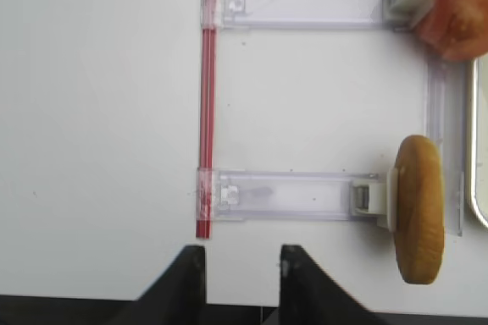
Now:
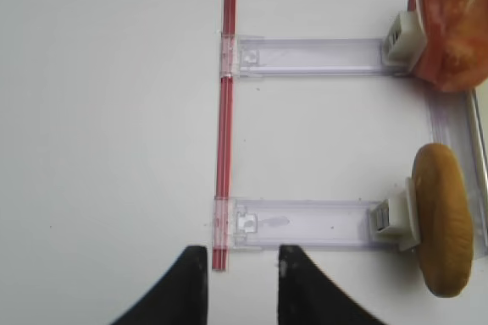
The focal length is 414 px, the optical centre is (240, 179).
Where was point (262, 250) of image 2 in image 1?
[244, 220]
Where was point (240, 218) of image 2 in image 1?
[223, 190]
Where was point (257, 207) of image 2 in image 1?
[240, 179]
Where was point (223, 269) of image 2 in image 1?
[206, 237]
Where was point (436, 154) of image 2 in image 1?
[421, 156]
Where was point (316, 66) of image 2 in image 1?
[309, 16]
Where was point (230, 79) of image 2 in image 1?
[213, 30]
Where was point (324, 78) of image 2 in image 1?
[317, 31]
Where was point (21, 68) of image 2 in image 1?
out of view
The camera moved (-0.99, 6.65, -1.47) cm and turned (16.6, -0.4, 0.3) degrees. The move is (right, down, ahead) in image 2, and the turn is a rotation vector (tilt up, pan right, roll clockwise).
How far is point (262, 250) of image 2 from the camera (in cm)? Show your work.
Match in image 1: (244, 220)
Lens distortion: small
Without the rotation = (244, 220) rotated by (-16.6, 0.4, -0.3) degrees = (248, 348)
Disparity in y = 348 - 250 = 98 px
Pixels from centre = 348 - 179 = 169 px
Depth = (focal length * move down - pixels from centre * move ahead) / disparity = (414 * 6.65 - 169 * (-1.47)) / 98 = (2753.1 - (-248.43)) / 98 = 3001.53 / 98 = 30.6 cm
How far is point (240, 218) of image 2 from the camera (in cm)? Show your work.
Match in image 1: (223, 190)
Lens distortion: small
Without the rotation = (223, 190) rotated by (-16.6, 0.4, -0.3) degrees = (225, 315)
Disparity in y = 315 - 218 = 97 px
Pixels from centre = 315 - 179 = 136 px
Depth = (focal length * move down - pixels from centre * move ahead) / disparity = (414 * 6.65 - 136 * (-1.47)) / 97 = (2753.1 - (-199.92)) / 97 = 2953.02 / 97 = 30.4 cm
